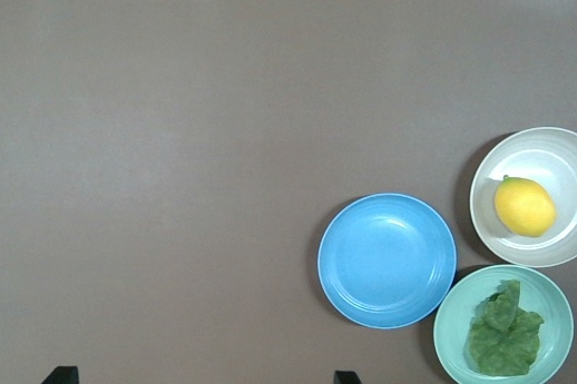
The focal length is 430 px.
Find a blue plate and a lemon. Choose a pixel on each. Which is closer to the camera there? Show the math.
Blue plate: at (388, 248), depth ~ 63.8 cm
Lemon: at (526, 212), depth ~ 56.5 cm
Compare the depths: 56.5 < 63.8
Closer: lemon
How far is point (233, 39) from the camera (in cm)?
62.5
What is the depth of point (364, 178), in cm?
63.5
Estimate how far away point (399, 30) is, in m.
0.613
